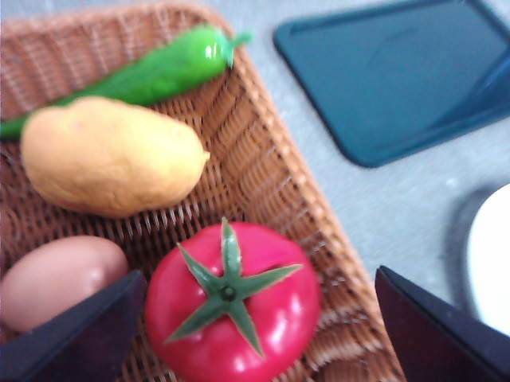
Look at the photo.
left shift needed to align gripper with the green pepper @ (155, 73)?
Yes
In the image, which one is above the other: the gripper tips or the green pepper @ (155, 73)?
In the image, the green pepper @ (155, 73) is above the gripper tips.
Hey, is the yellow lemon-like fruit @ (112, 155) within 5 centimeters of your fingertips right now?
No
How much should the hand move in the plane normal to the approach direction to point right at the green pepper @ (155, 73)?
Go 6.5 centimeters left and 6.1 centimeters up.
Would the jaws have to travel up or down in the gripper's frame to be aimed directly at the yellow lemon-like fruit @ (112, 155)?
Shift up.
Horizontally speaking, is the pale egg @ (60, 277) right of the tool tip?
No
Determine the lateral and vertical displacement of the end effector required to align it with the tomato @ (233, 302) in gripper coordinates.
The gripper should go 1.3 centimeters left and 2.5 centimeters down.
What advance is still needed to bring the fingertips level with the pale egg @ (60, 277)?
Approx. 4.0 centimeters.
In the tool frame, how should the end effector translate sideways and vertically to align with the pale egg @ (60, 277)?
Go 9.5 centimeters left and 2.6 centimeters down.
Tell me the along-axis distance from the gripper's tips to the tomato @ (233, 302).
1.9 centimeters forward.
